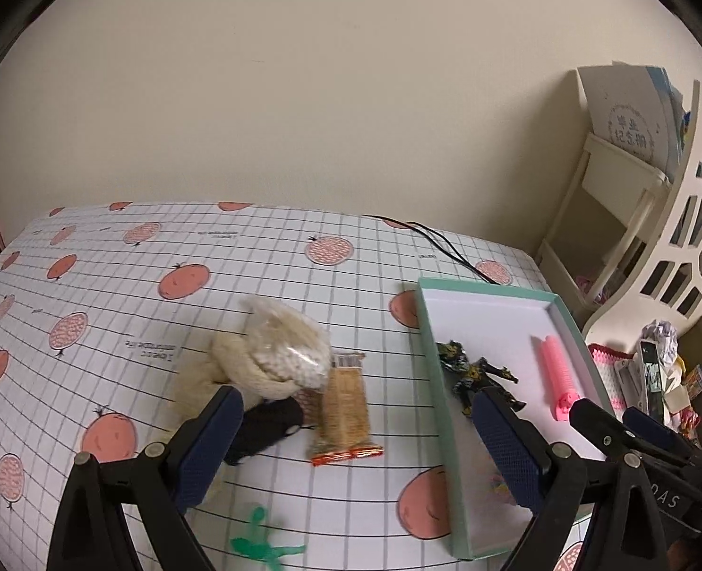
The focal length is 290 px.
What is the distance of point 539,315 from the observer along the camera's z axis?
35.0 cm

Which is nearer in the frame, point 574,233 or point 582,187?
point 582,187

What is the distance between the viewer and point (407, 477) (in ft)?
0.623

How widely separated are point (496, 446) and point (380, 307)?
0.824 ft

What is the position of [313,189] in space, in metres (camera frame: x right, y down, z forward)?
(-0.071, -0.184, 0.534)

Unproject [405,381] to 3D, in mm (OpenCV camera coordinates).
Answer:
(52, 90, 260)

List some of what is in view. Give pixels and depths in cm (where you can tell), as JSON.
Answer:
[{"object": "black cable", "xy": [442, 247]}, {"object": "box", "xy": [493, 324], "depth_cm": 32.5}, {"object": "black toy car", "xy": [267, 428], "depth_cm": 18.6}, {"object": "biscuit packet", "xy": [345, 409], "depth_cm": 20.8}]

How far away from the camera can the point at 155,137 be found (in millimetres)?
446

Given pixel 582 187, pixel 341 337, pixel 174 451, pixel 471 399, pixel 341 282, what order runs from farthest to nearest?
pixel 582 187, pixel 341 282, pixel 341 337, pixel 471 399, pixel 174 451

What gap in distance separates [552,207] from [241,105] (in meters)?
0.649

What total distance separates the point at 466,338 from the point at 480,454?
134 mm

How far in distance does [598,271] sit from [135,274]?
0.963 metres

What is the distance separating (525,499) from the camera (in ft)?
0.184

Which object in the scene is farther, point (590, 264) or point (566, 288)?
point (590, 264)

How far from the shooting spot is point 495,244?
48.9 centimetres

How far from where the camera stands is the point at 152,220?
418mm

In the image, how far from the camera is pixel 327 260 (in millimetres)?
382

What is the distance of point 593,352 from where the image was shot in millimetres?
313
